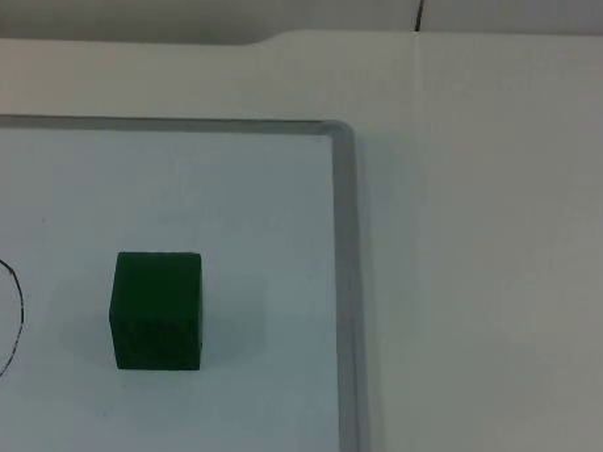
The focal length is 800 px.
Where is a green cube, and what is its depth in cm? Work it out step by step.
Location: (158, 285)
Opposite edges: (155, 252), (155, 369)
Apparent span = 369 - 252 = 117 px
Real span ≈ 6.8 cm
Depth = focal length × real span / apparent span = 800 × 6.8 / 117 = 46.5 cm
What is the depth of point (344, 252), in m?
0.53
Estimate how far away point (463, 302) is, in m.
0.50
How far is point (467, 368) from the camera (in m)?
0.47
